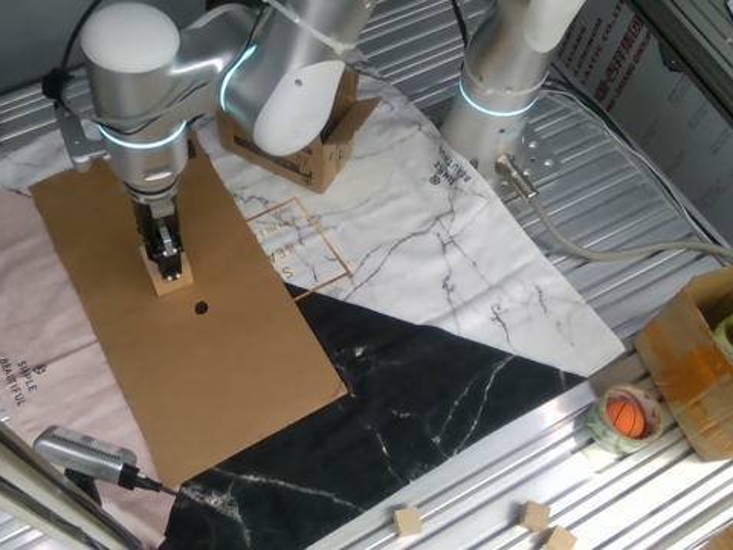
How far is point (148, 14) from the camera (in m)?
0.67
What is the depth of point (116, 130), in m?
0.76
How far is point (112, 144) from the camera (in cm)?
79.4
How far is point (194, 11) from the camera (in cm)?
73.9
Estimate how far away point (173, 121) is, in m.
0.78
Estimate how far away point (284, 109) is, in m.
0.71
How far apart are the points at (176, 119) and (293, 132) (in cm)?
13.9
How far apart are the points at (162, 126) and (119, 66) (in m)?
0.10
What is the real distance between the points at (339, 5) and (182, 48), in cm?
16.4
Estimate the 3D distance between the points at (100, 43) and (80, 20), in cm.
2.9
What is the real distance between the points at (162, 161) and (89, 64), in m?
0.14
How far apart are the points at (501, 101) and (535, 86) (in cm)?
5.3
